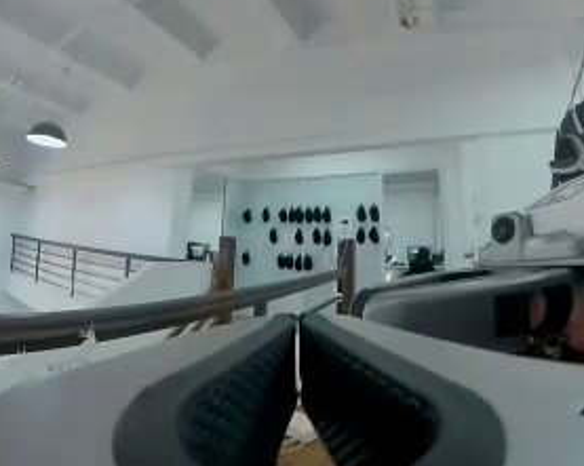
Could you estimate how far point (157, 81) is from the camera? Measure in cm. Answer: 414.4 centimeters
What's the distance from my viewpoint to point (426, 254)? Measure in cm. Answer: 513.5 centimeters
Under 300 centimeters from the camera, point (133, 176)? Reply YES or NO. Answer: NO
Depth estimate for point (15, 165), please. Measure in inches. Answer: 197.7 inches
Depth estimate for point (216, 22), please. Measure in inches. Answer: 123.3 inches
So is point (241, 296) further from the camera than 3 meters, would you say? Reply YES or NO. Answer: NO
